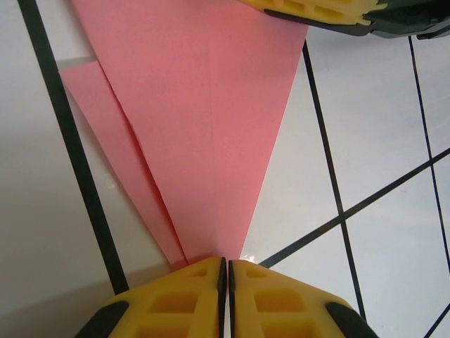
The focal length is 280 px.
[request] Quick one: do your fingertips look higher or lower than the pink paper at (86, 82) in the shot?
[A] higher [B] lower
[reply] [B] lower
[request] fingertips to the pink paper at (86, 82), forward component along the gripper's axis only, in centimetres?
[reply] 1.0 cm.
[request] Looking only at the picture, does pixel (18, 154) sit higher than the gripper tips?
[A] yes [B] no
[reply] [A] yes
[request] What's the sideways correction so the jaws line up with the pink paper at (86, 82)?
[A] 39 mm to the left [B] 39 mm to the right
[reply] [A] 39 mm to the left
